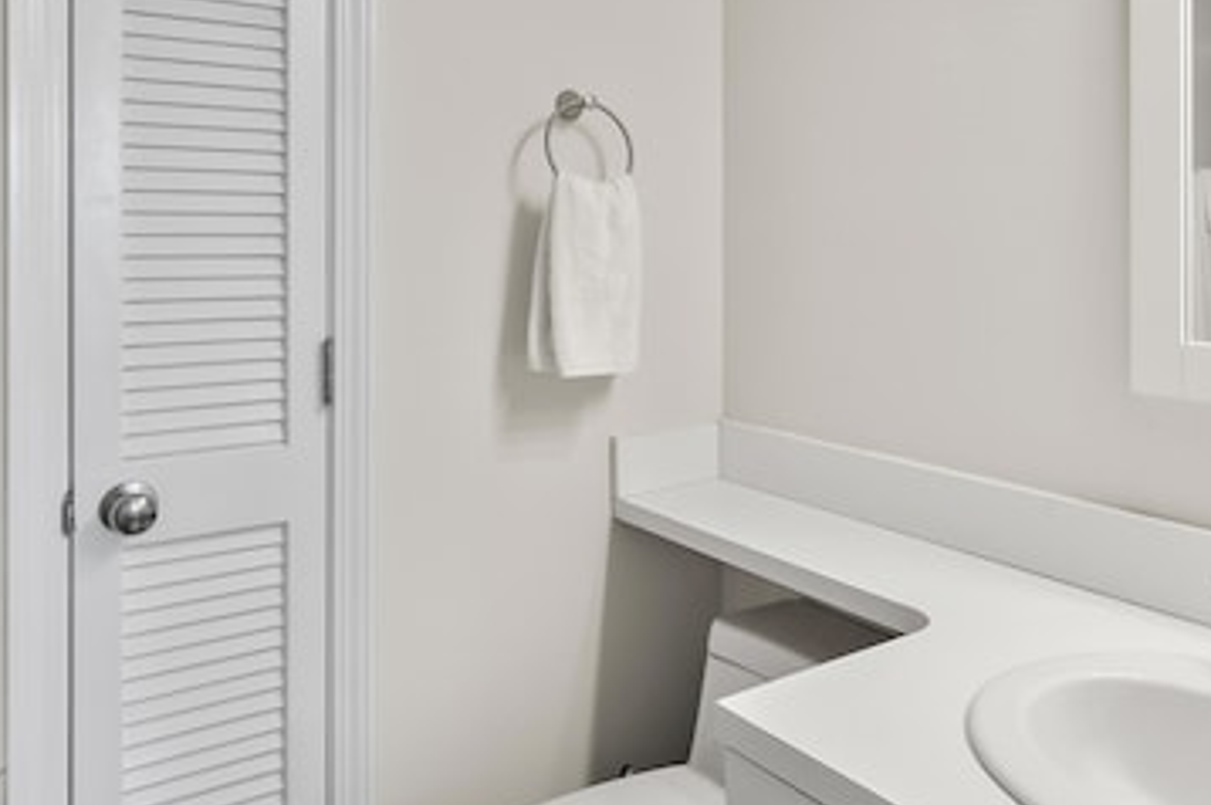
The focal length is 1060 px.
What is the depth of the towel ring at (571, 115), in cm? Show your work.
Edges: (541, 137), (632, 137)
Physical size ~ 15.6 cm
Apparent size = 632 - 541 = 91 px
Distance from the camera = focal length * physical size / apparent size = 1060 * 15.6 / 91 = 181.7 cm
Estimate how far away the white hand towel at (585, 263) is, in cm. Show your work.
Edges: (591, 176), (580, 379)
Physical size ~ 33.5 cm
Apparent size = sqrt((591 - 580)**2 + (379 - 176)**2) = 203 px
Distance from the camera = focal length * physical size / apparent size = 1060 * 33.5 / 203 = 174.9 cm
